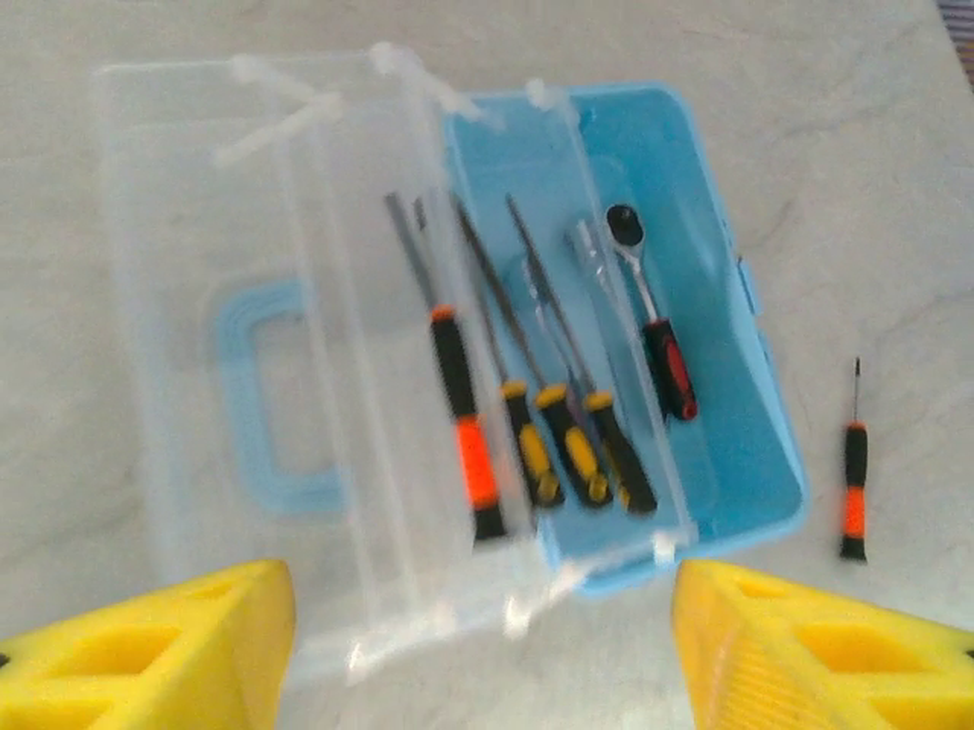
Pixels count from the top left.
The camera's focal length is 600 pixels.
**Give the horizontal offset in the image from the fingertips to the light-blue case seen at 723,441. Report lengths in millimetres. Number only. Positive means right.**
148

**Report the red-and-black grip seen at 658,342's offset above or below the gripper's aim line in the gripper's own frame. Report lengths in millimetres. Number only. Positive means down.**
79

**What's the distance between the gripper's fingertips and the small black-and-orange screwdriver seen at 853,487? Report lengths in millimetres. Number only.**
404

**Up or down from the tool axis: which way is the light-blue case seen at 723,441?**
down

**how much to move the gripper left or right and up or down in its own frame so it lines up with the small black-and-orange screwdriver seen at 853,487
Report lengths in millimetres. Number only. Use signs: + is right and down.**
[255, 178]

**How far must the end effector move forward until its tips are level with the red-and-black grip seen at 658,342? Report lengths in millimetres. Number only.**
276

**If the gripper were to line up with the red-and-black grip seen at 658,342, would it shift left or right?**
right

